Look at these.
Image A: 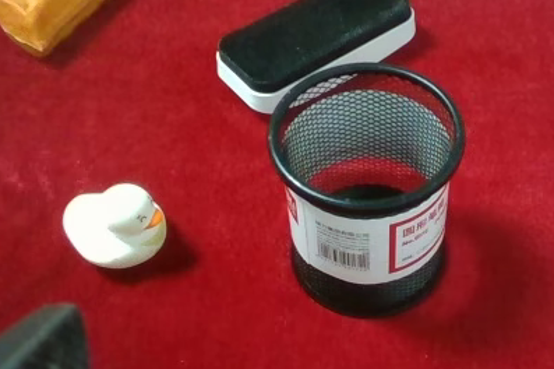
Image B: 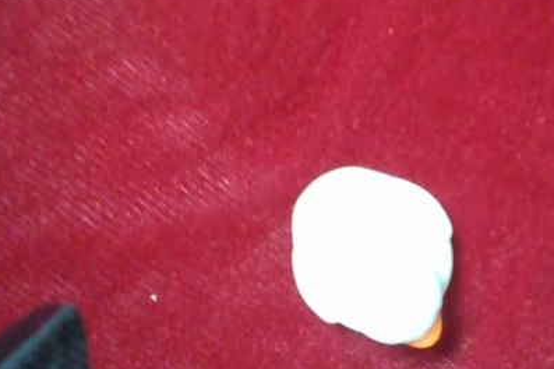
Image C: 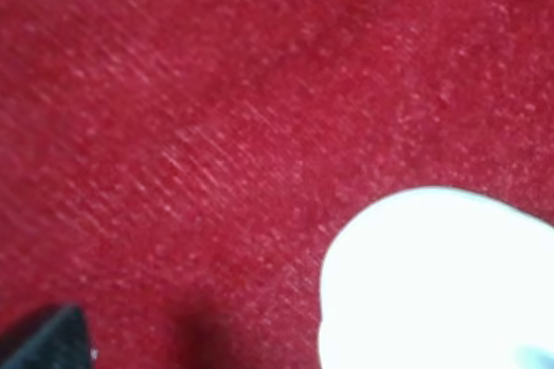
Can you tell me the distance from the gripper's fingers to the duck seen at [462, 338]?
0.7 centimeters
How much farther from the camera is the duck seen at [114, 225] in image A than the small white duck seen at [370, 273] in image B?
20.1 centimeters
